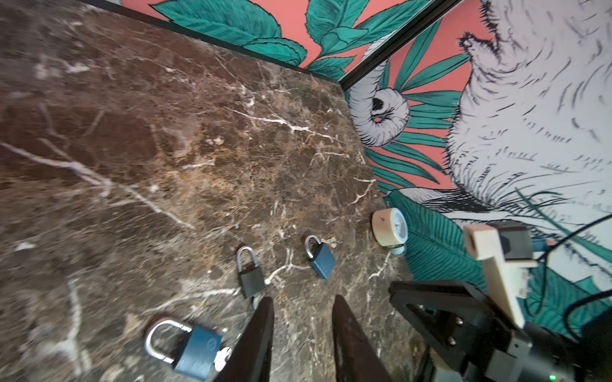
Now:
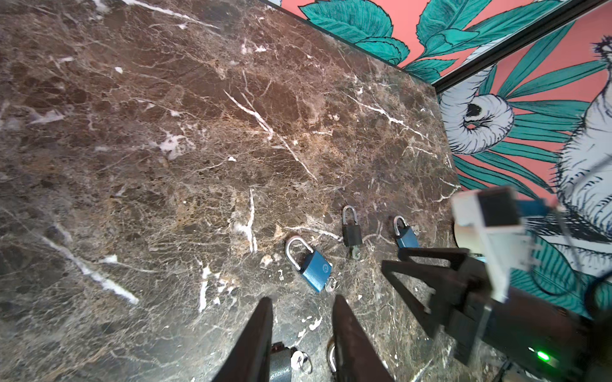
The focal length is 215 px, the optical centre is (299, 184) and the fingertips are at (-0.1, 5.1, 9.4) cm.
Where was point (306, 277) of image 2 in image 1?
[181, 370]
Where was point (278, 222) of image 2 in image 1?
[129, 311]
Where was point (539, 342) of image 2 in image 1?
out of view
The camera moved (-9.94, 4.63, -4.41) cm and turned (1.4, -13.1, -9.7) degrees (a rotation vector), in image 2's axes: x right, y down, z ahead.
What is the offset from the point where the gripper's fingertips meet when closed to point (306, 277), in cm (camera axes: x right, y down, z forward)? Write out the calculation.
In image 1: (181, 370)
Lens distortion: small
Corrected for the turn = (181, 370) rotated by (-1.4, 13.1, 9.7) degrees = (211, 342)
Parallax in x = 211 - 306 = -95 px
Pixels from centre = 211 - 299 = -88 px
Depth = (focal length * move right - pixels from centre * move ahead) / parallax = (215 * (-9.94) - (-88) * (-4.41)) / (-95) = (-2137.1 - 388.08) / (-95) = -2525.18 / (-95) = 26.6 cm
Right of the camera ≈ 0.8 cm
Down from the camera ≈ 10.9 cm
From the fingertips = (right, down, depth) - fingertips = (0.8, 10.9, 26.6) - (-0.1, 5.1, 9.4) = (0.9, 5.8, 17.2) cm
If I closed now, would that point be between the fingertips? no
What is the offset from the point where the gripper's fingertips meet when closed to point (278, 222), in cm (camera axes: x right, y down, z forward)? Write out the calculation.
In image 1: (129, 311)
Lens distortion: small
Corrected for the turn = (129, 311) rotated by (-1.4, 13.1, 9.7) degrees = (180, 277)
Parallax in x = 180 - 278 = -98 px
Pixels from centre = 180 - 299 = -119 px
Depth = (focal length * move right - pixels from centre * move ahead) / parallax = (215 * (-9.94) - (-119) * (-4.41)) / (-98) = (-2137.1 - 524.79) / (-98) = -2661.89 / (-98) = 27.2 cm
Right of the camera ≈ -2.7 cm
Down from the camera ≈ 4.6 cm
From the fingertips = (right, down, depth) - fingertips = (-2.7, 4.6, 27.2) - (-0.1, 5.1, 9.4) = (-2.6, -0.5, 17.8) cm
If I closed now, would that point be between the fingertips? no
